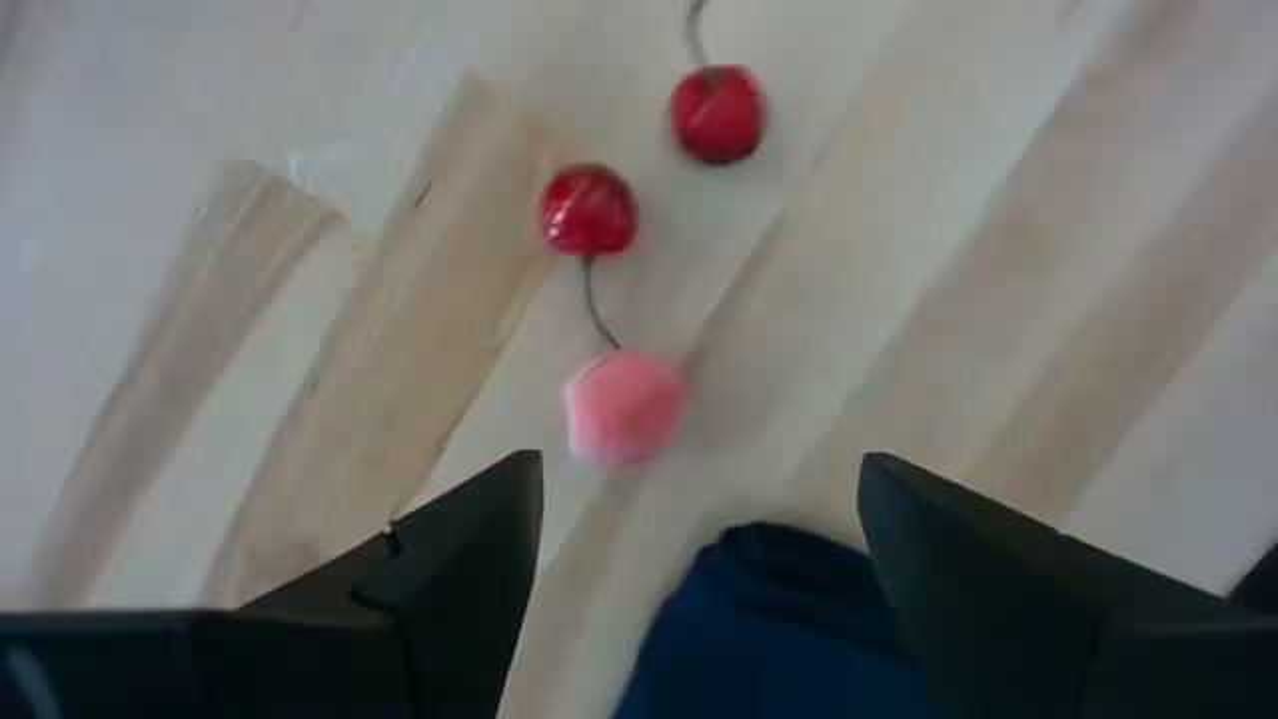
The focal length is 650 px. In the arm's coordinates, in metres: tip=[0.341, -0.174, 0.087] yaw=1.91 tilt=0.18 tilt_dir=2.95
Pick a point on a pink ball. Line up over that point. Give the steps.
Pink ball: pixel (624, 408)
Where the gripper would land: (652, 372)
Offset right in the image: about -0.009 m
Offset up in the image: about -0.011 m
Image right, in the arm's axes = (cos(yaw), sin(yaw)) = (cos(1.91), sin(1.91)) = (-0.333, 0.943)
Image up, in the arm's axes = (-sin(yaw), cos(yaw)) = (-0.943, -0.333)
Move = offset right * image right + offset up * image up = -0.009 * (-0.333, 0.943) + (-0.011) * (-0.943, -0.333) = (0.013, -0.005) m
New position = tip + move = (0.341, -0.174) + (0.013, -0.005) = (0.354, -0.179) m
Length of the move = sqrt(0.013^2 + (-0.005)^2) = 0.014 m
Lined up before the move (within 0.02 m)? 0.014 < 0.02, so yes
